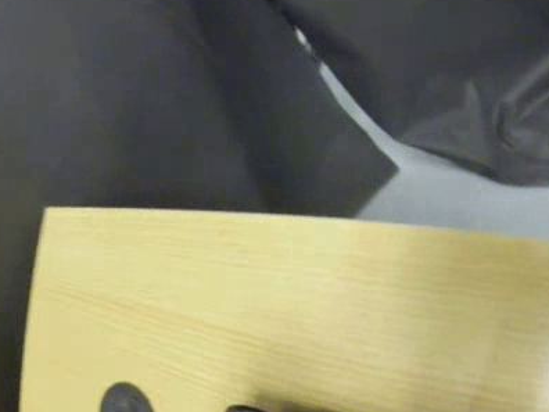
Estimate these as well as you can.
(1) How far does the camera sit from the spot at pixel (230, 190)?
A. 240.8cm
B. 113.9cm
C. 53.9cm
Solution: C
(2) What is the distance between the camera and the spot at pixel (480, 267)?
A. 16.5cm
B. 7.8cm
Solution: A
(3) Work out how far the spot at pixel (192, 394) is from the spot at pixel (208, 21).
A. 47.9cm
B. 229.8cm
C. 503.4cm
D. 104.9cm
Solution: A
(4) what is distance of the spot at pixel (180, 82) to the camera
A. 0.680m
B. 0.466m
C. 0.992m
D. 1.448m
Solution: B
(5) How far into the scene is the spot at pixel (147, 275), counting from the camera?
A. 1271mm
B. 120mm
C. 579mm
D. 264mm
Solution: D
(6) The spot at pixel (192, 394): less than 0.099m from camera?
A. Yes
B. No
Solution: B
